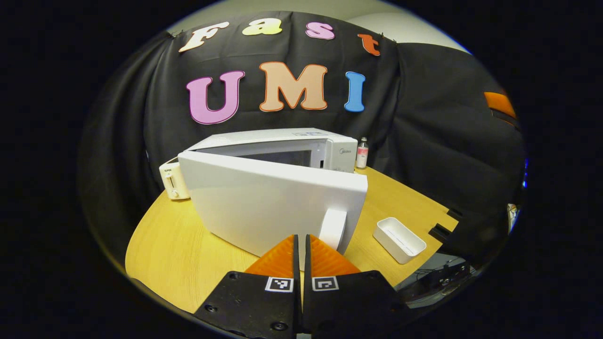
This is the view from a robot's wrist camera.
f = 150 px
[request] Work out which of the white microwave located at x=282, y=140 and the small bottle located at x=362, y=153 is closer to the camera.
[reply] the white microwave
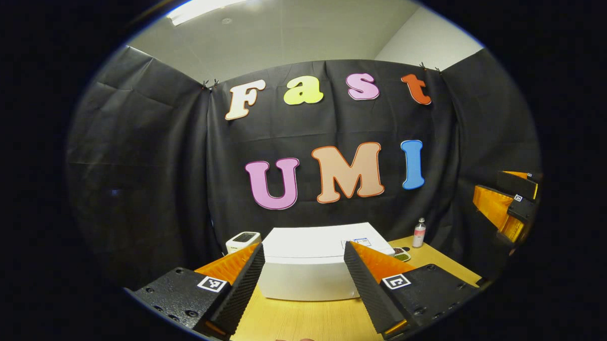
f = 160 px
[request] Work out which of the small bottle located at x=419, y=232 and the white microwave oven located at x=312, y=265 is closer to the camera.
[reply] the white microwave oven
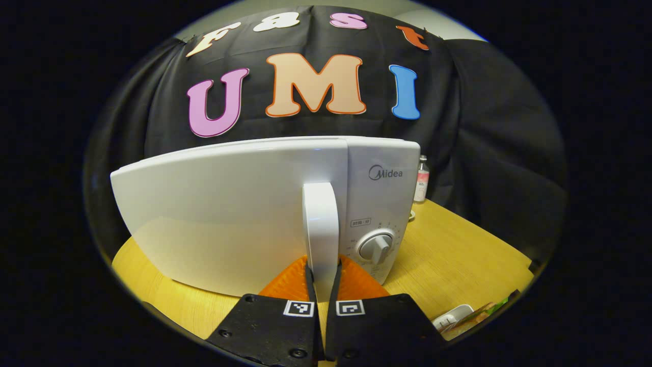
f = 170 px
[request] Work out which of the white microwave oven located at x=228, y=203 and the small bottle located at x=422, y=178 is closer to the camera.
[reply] the white microwave oven
